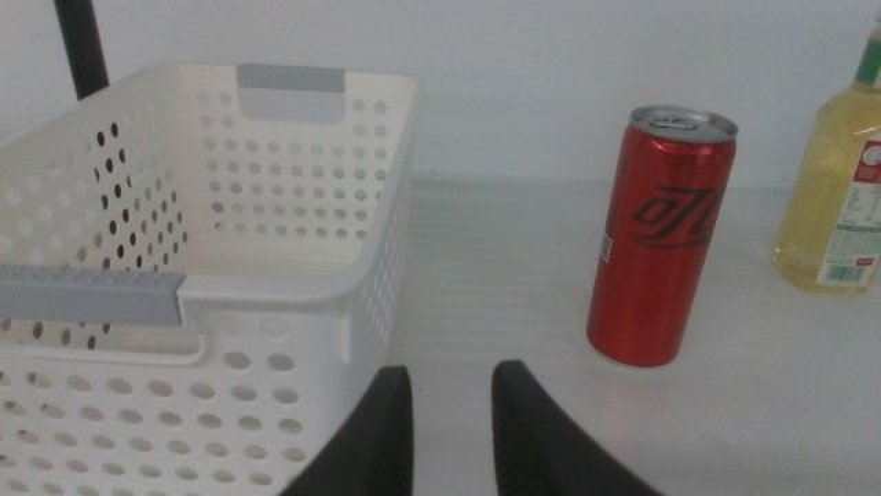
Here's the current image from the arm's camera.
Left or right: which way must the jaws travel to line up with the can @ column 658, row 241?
From what I can see, right.
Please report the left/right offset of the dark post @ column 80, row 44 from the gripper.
22.9 cm left or so.
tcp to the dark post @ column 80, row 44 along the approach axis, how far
Approximately 31.7 cm.
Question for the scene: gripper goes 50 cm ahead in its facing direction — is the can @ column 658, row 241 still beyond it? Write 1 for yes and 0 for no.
0
